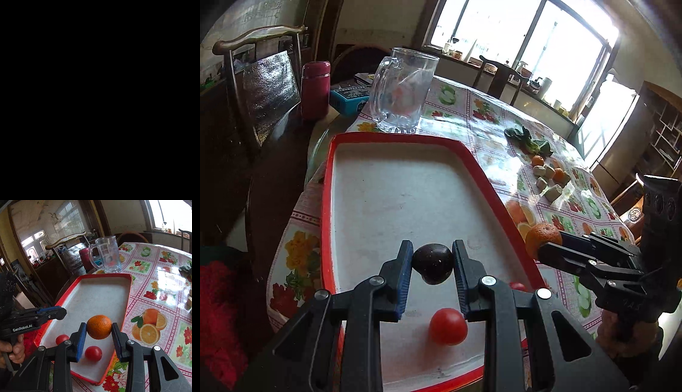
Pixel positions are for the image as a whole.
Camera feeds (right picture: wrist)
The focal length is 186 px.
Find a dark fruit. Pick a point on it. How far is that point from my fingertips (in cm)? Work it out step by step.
Where the fingertips would meet: pixel (431, 246), depth ≈ 13.1 cm
Dark fruit: pixel (432, 263), depth ≈ 10.9 cm
Forward = object depth - fingertip depth = 10.9 - 13.1 = -2.2 cm
Right of the fingertips ≈ 0.1 cm
Down from the fingertips ≈ 0.5 cm
Total distance = √(forward² + right² + down²) = √((-2.2)² + 0.1² + 0.5²) = 2.3 cm
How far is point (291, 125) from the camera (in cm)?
30.4
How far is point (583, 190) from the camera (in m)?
0.455
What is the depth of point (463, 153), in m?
0.298
